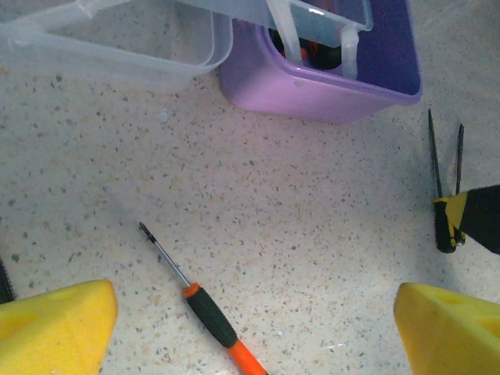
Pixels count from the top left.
How far should the fingers shift up or down, in the wrist frame, to be in line with the purple case located at (328, 90)? Up by 39 millimeters
How much farther forward along the tool axis is the purple case located at (328, 90) than the fingertips? 141 millimeters
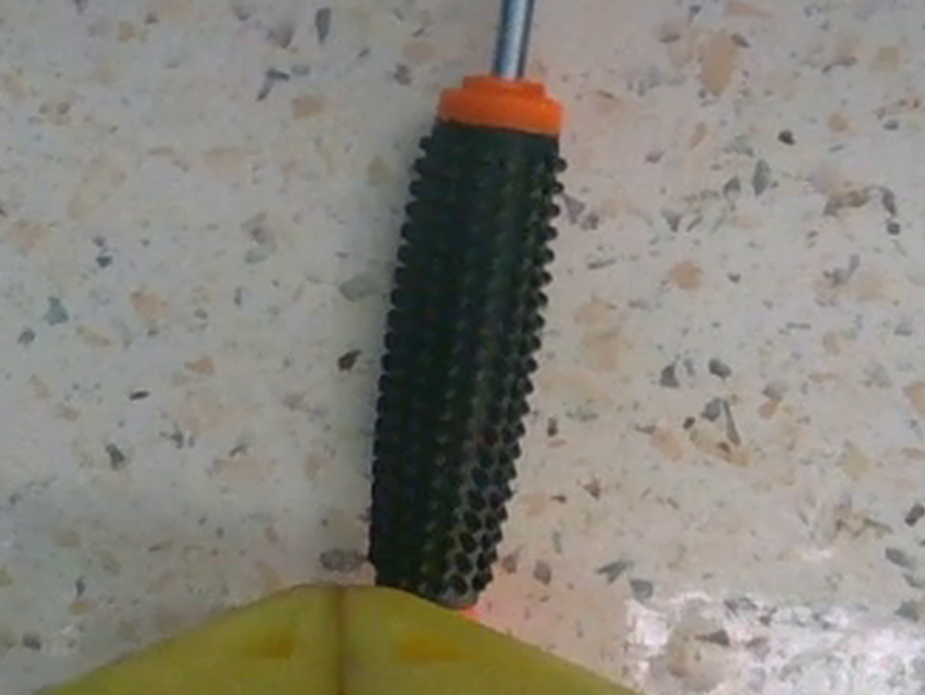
How far should the fingers shift up or down, in the wrist frame, to be in line with the loose screwdriver located at (475, 333)? Up by 21 millimeters
How much farther forward along the tool axis is the loose screwdriver located at (475, 333) than the fingertips? 17 millimeters
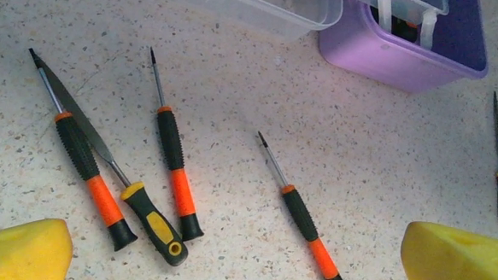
How much farther forward along the tool axis is the case located at (410, 58) than the fingertips? 216 millimeters
